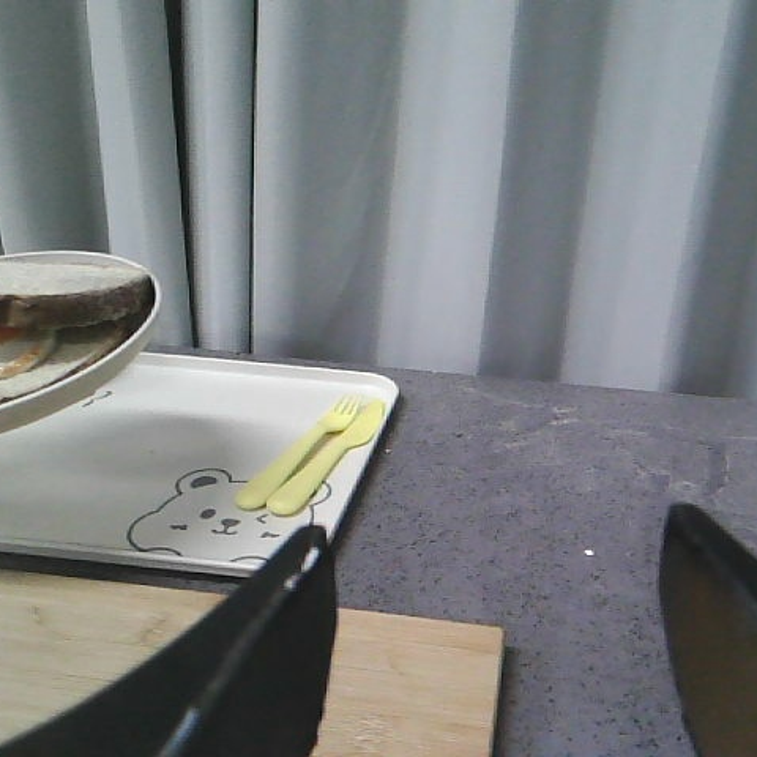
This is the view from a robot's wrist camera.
Relative to the round white plate near (14, 413), is the camera's pointing error a rightward one? Yes.
Was the camera aimed too far right to have the sandwich near (60, 316) centred? Yes.
After a left-right mirror of this image, would the part of the round white plate near (14, 413) sit in the left or right half? Right.
